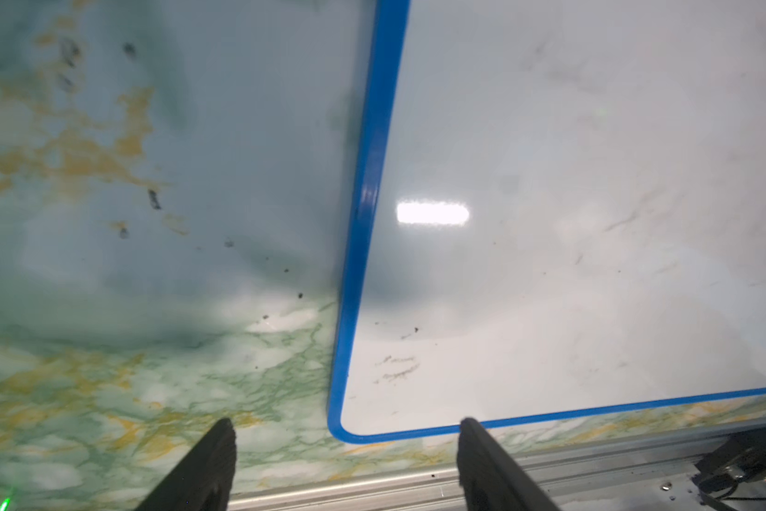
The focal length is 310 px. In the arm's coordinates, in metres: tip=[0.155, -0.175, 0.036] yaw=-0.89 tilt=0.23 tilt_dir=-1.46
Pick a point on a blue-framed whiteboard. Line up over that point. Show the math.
Blue-framed whiteboard: at (558, 267)
Spot straight below the gripper: (325, 359)
Gap right in the picture ≈ 0.085 m
Gap up in the picture ≈ 0.030 m
Picture right, in the arm's axes = (cos(yaw), sin(yaw)) = (cos(-0.89), sin(-0.89)) = (0.629, -0.777)
Picture up, in the arm's axes = (-sin(yaw), cos(yaw)) = (0.777, 0.629)
Move = gap right × picture right + gap up × picture up = 0.085 × (0.629, -0.777) + 0.030 × (0.777, 0.629) = (0.077, -0.047) m
Target = tip + move = (0.155, -0.175) + (0.077, -0.047) = (0.232, -0.222) m
Distance to move = √(0.077² + (-0.047)²) = 0.090 m
Lined up before moving (within 0.02 m)? 0.090 ≥ 0.02, so no
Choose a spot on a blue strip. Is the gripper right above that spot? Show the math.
Blue strip: at (391, 17)
Spot straight below the gripper: (325, 359)
Gap right in the picture ≈ 0.017 m
Gap up in the picture ≈ 0.098 m
Picture right, in the arm's axes = (cos(yaw), sin(yaw)) = (cos(-0.89), sin(-0.89)) = (0.629, -0.777)
Picture up, in the arm's axes = (-sin(yaw), cos(yaw)) = (0.777, 0.629)
Move = gap right × picture right + gap up × picture up = 0.017 × (0.629, -0.777) + 0.098 × (0.777, 0.629) = (0.087, 0.048) m
Target = tip + move = (0.155, -0.175) + (0.087, 0.048) = (0.242, -0.127) m
Distance to move = √(0.087² + 0.048²) = 0.099 m
Lined up (within 0.02 m)? 0.099 ≥ 0.02, so no
